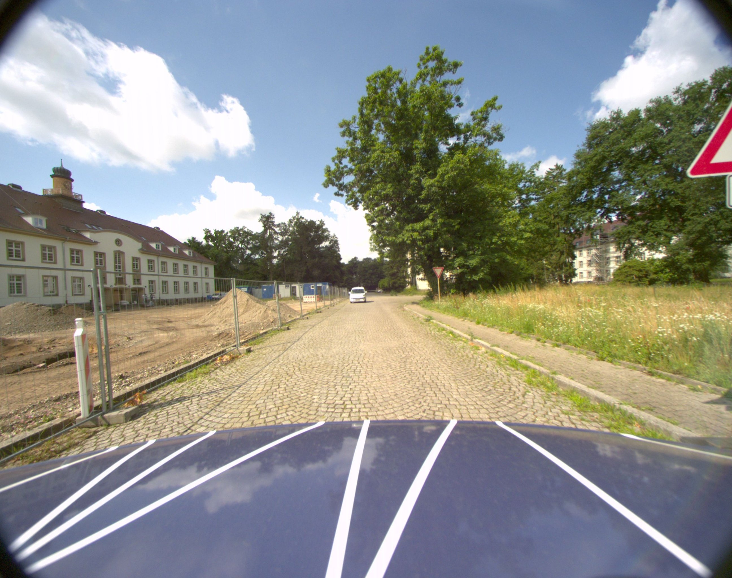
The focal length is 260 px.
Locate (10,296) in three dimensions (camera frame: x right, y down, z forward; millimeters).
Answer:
(-38434, 506, 27715)

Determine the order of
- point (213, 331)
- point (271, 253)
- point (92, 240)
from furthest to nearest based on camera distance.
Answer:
1. point (271, 253)
2. point (92, 240)
3. point (213, 331)

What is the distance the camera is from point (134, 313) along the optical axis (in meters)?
31.3

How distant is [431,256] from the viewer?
72.8ft

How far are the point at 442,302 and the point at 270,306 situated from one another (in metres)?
11.2

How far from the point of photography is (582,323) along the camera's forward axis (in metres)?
5.56

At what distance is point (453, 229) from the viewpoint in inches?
817

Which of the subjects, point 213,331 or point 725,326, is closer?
point 725,326

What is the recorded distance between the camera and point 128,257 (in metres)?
41.7

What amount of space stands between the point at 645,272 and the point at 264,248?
73.5 meters

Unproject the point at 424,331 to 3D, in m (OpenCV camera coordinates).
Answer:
(2.07, 1.43, 9.30)

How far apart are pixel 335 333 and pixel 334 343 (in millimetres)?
1717

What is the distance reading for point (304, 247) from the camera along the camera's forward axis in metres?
67.2

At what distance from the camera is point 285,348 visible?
297 inches

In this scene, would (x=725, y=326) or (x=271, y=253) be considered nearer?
(x=725, y=326)

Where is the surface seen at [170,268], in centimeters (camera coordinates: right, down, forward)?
(-3866, -465, 5041)

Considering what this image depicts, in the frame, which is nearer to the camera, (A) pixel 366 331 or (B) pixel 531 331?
(B) pixel 531 331

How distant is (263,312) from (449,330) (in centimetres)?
1073

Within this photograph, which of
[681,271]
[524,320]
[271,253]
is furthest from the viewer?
[271,253]

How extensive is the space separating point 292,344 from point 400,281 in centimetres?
5019

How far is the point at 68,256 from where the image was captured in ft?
109

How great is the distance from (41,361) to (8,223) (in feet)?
117

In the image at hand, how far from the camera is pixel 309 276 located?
7542 centimetres
